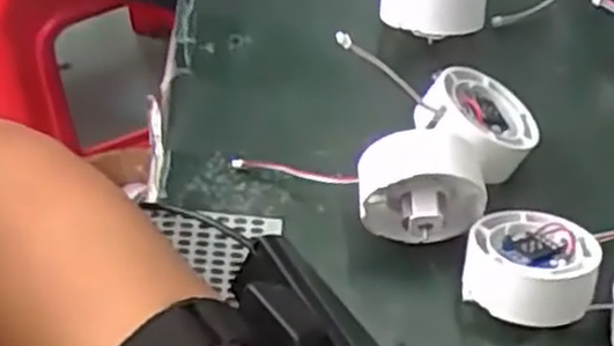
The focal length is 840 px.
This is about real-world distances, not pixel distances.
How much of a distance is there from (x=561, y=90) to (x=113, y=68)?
1.351 metres

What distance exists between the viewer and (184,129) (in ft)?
1.498

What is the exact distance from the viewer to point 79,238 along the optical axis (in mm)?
319

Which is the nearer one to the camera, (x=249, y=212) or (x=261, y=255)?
(x=261, y=255)

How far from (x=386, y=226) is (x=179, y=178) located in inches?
3.95

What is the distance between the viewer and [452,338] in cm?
35.6

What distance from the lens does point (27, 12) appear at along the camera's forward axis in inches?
38.63

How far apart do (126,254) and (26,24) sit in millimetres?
755

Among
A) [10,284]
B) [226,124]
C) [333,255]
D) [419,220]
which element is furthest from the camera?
[226,124]

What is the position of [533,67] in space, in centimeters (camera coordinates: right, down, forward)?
(12.6, -5.8, 45.9)

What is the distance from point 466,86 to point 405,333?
121 millimetres

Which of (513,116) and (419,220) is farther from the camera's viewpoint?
(513,116)

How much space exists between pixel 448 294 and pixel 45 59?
2.611ft

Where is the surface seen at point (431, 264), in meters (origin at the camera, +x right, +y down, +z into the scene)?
(0.057, 0.042, 0.379)

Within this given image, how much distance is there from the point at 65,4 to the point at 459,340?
731 millimetres

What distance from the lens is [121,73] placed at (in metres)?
1.691

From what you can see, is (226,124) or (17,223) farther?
(226,124)

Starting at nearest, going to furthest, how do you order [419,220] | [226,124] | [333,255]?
[419,220], [333,255], [226,124]

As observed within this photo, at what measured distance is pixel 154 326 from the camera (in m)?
0.276

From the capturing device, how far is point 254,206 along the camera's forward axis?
0.393 metres

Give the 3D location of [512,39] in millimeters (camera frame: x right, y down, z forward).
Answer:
(118, -77, 476)

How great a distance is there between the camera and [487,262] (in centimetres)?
33.5

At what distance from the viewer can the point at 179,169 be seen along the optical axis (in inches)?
15.81
